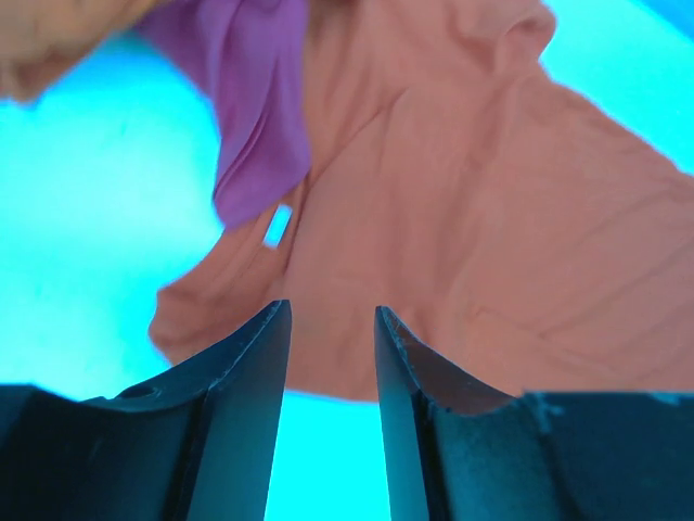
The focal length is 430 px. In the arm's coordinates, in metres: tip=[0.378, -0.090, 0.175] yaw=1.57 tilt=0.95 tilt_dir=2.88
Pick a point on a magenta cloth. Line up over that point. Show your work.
Magenta cloth: at (255, 98)
Spot straight below the gripper: (262, 292)
Offset right in the picture ≈ -0.013 m
Offset up in the picture ≈ 0.118 m
Picture right, in the arm's axes = (cos(yaw), sin(yaw)) = (cos(1.57), sin(1.57)) = (0.001, 1.000)
Picture up, in the arm's axes = (-sin(yaw), cos(yaw)) = (-1.000, 0.001)
Move = offset right × picture right + offset up × picture up = -0.013 × (0.001, 1.000) + 0.118 × (-1.000, 0.001) = (-0.118, -0.013) m
Goal = tip + move = (0.378, -0.090) + (-0.118, -0.013) = (0.260, -0.103) m
Length of the move = √((-0.118)² + (-0.013)²) = 0.119 m
Lined up before the move (within 0.02 m)? 0.119 ≥ 0.02, so no
